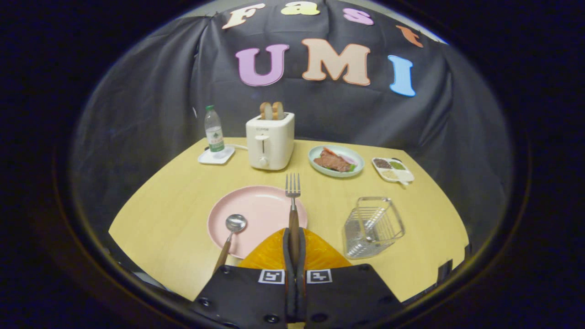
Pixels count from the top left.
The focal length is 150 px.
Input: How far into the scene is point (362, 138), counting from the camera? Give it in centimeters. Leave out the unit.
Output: 76
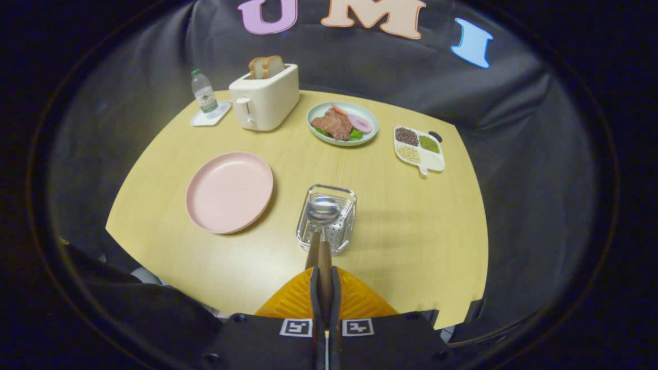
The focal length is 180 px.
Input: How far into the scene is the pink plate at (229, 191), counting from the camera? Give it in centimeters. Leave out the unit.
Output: 38
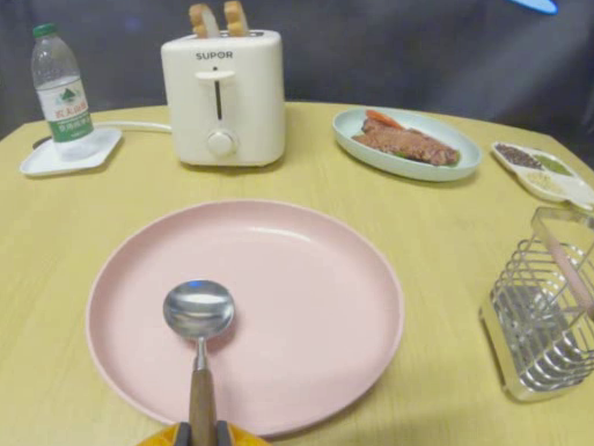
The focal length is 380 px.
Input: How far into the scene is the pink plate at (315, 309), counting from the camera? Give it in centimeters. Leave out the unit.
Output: 26
